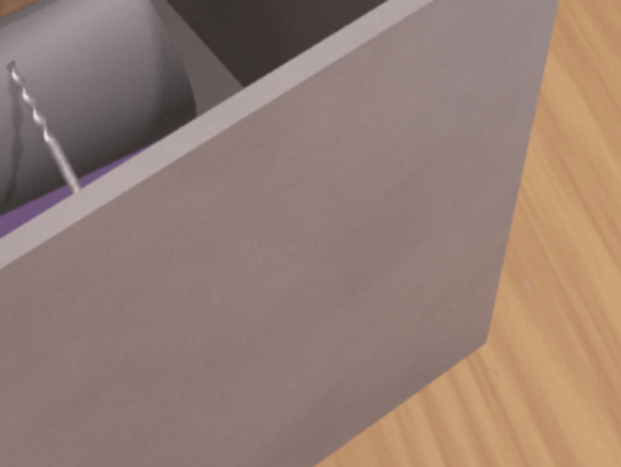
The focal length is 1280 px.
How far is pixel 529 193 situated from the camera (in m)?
0.492

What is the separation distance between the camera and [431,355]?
0.433 meters

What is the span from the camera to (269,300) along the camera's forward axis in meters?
0.318

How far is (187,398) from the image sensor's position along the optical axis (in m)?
0.330

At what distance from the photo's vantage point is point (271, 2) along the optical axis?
43.6 cm

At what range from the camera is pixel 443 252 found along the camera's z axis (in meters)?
0.369

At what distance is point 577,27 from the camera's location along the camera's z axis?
530 mm

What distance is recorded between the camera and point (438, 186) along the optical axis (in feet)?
1.088

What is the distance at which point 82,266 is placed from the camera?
25.0 centimetres
